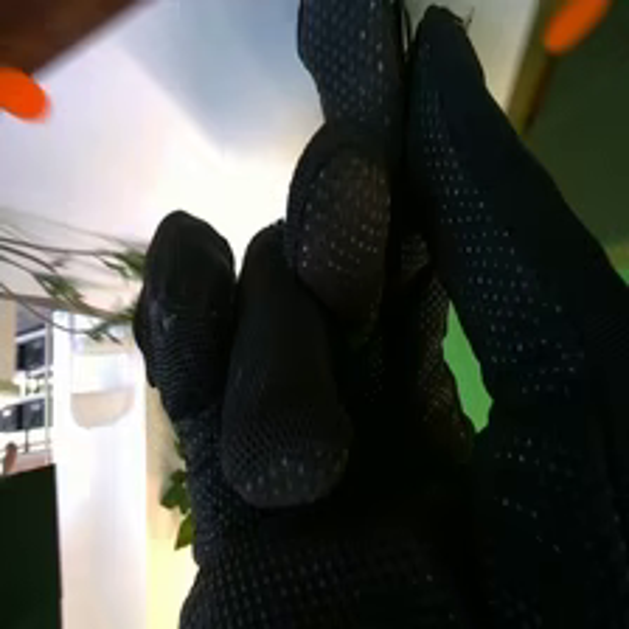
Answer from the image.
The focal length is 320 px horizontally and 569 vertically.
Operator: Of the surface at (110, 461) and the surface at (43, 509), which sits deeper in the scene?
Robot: The surface at (110, 461).
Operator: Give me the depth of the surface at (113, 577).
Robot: 2.81 m.
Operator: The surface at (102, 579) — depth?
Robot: 2.82 m.
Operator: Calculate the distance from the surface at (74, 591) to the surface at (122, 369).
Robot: 1.21 m.
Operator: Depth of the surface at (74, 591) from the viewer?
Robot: 2.86 m.
